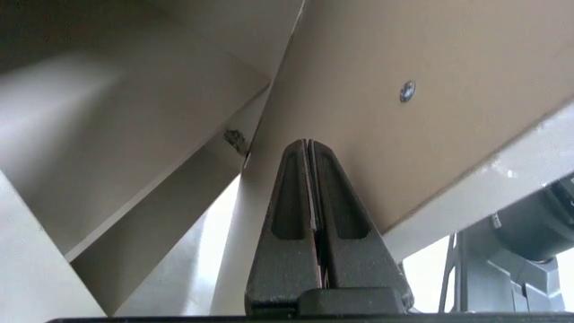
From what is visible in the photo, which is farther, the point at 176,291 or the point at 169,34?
the point at 176,291

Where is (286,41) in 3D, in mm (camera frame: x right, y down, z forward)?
(2, -168, 399)

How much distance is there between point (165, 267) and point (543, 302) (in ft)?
2.027

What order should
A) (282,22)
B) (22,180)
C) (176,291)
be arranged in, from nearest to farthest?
(22,180)
(282,22)
(176,291)

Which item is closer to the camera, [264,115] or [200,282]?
[264,115]

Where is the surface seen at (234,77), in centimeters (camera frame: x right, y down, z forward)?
(-7.4, -12.6, 42.4)

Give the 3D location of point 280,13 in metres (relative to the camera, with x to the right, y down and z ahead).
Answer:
(-0.007, -0.197, 0.380)

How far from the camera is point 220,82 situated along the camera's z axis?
0.405m

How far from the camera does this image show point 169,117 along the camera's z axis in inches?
13.48

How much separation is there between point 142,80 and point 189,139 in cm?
9.9

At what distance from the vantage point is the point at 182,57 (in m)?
0.407

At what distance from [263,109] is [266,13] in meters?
0.143

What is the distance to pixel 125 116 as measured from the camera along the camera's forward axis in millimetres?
321

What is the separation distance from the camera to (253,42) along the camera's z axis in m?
0.424

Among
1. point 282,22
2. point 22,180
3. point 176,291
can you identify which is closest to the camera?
point 22,180

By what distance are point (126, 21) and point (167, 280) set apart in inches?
18.76

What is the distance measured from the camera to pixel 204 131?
35.0cm

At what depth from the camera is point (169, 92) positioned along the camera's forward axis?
14.26 inches

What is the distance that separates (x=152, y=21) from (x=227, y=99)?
17.6cm

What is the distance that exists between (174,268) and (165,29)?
45.7 cm

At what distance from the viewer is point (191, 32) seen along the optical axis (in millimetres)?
446

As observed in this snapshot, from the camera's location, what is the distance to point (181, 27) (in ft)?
1.467

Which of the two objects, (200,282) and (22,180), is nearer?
(22,180)
